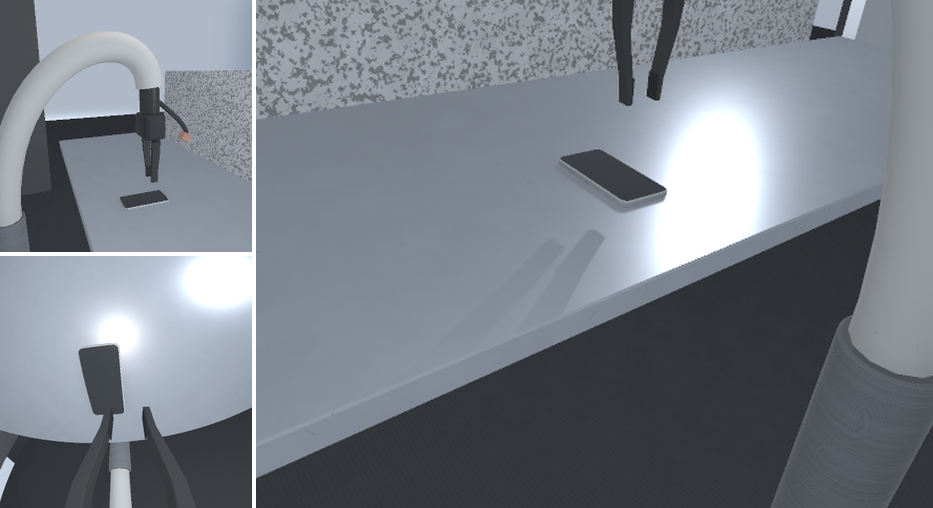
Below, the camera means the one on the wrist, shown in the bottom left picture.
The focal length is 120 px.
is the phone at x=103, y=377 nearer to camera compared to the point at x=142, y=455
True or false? true
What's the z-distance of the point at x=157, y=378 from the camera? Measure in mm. Roughly 221 millimeters.
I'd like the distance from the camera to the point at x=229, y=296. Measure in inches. 5.4 inches.
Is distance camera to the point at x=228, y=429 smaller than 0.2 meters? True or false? false
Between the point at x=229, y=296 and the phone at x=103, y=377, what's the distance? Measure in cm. Looks like 31.6 centimeters.
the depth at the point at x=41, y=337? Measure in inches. Maybe 6.8 inches.
